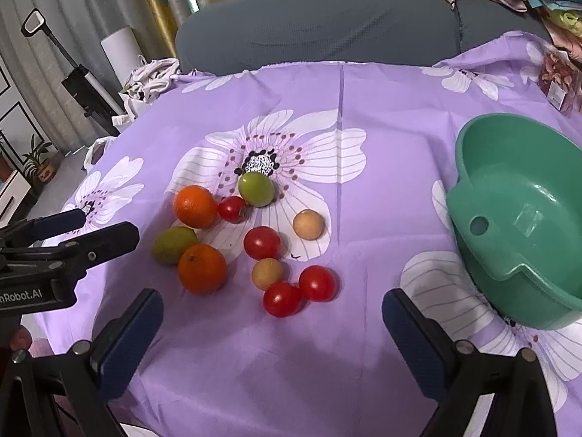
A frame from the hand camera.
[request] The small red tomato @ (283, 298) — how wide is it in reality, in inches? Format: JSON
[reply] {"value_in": 1.1}
